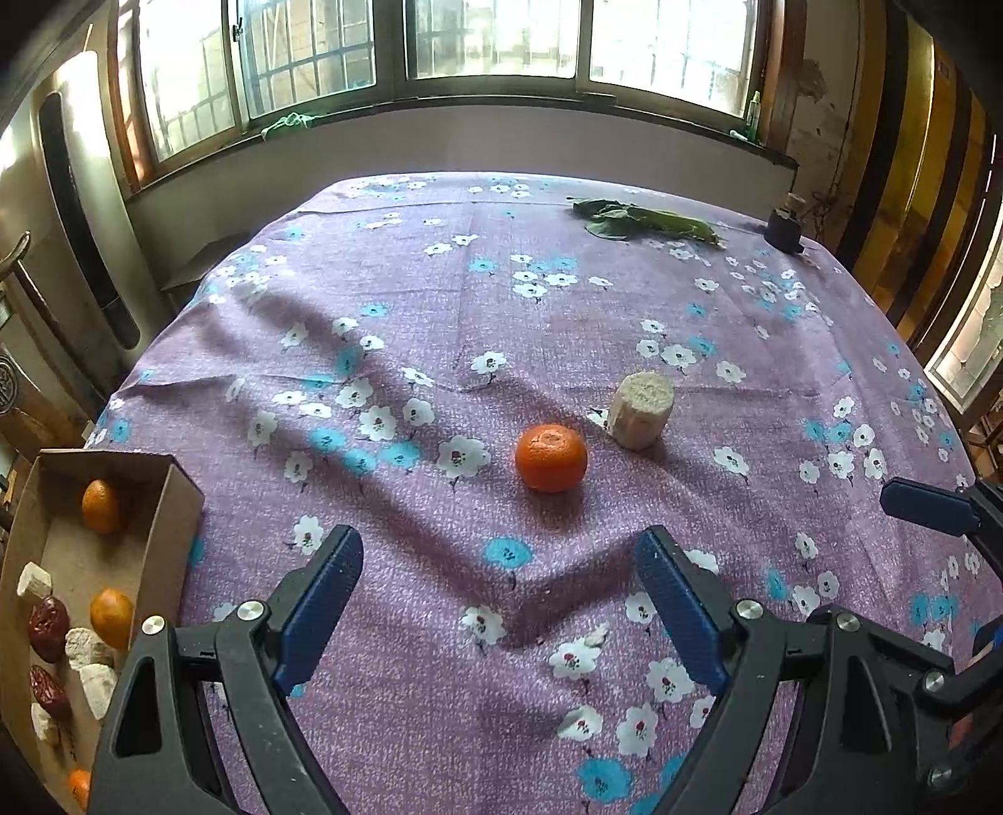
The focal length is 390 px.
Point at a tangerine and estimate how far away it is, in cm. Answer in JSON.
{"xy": [550, 456], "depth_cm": 17.6}
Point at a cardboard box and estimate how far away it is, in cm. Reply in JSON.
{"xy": [179, 502], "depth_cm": 14.9}
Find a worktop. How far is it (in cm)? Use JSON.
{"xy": [439, 301], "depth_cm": 29.8}
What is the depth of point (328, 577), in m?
0.09
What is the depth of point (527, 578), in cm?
15.1
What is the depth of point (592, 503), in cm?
18.9
